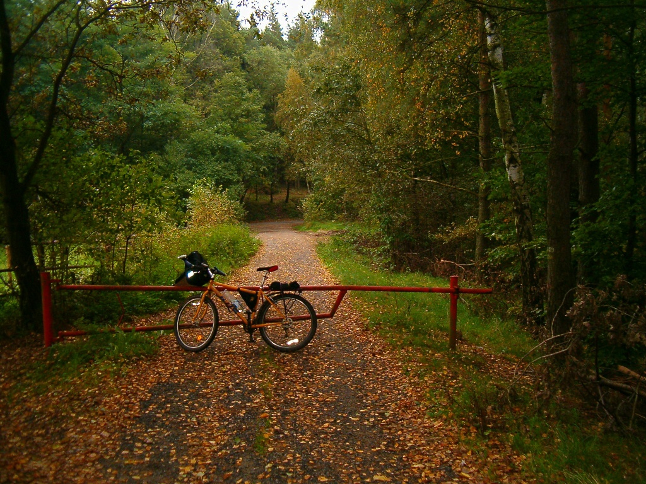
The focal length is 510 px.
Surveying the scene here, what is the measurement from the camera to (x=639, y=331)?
4.40m

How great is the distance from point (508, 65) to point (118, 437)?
12333 millimetres

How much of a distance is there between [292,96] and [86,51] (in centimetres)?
3318

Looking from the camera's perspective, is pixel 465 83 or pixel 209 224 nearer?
pixel 465 83

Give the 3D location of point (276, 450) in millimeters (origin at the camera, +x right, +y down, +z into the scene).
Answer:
(-393, 1741, 4281)

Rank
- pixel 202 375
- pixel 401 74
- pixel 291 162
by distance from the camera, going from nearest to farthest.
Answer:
pixel 202 375 → pixel 401 74 → pixel 291 162

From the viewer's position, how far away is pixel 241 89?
41812mm

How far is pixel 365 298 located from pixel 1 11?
7332mm

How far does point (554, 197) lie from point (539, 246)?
299 centimetres

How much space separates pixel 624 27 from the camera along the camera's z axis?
6750mm

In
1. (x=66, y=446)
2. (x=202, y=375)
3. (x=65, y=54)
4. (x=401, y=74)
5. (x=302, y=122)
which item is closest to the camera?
(x=66, y=446)

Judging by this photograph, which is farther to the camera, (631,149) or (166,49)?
(166,49)

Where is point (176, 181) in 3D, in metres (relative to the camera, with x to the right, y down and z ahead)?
(-8.38, -3.44, 29.30)

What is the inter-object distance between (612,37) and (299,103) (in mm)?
30070

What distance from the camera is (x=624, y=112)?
322 inches

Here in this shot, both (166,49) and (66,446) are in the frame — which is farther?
(166,49)

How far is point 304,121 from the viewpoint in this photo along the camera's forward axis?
19375 mm

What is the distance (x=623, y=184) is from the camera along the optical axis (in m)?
6.62

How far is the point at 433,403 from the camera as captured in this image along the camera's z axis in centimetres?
521

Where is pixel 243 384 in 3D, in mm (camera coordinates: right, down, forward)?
(-881, 1578, 5660)

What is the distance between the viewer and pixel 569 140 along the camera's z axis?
5.72 m

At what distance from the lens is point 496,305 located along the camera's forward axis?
10.1 m

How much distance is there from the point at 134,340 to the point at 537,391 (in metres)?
4.87
